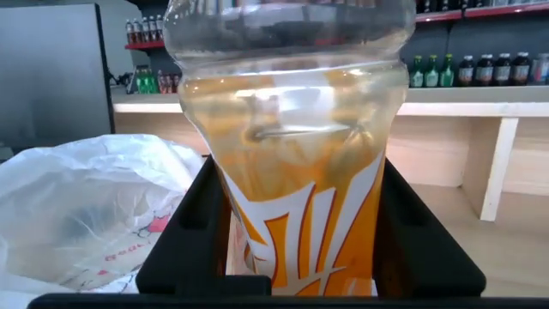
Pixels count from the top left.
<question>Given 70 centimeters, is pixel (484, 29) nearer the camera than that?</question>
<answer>nope</answer>
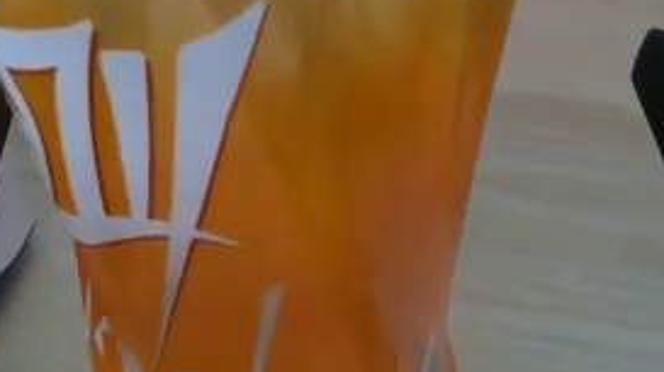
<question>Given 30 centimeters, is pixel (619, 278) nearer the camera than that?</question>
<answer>yep</answer>
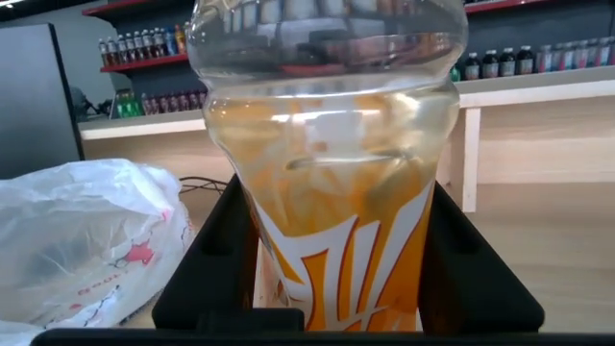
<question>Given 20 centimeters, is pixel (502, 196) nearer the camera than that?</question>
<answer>nope</answer>
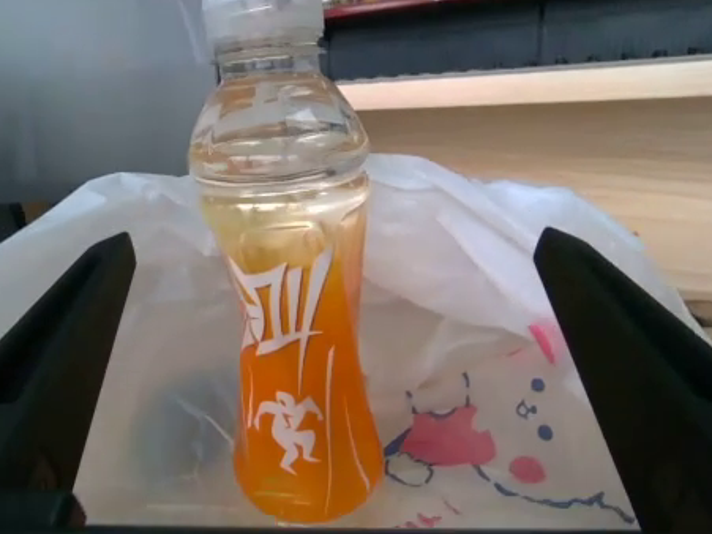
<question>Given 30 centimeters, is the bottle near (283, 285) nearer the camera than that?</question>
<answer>yep</answer>
